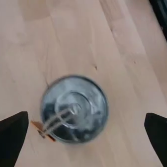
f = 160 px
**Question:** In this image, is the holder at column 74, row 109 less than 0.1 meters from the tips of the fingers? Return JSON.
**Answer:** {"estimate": true}

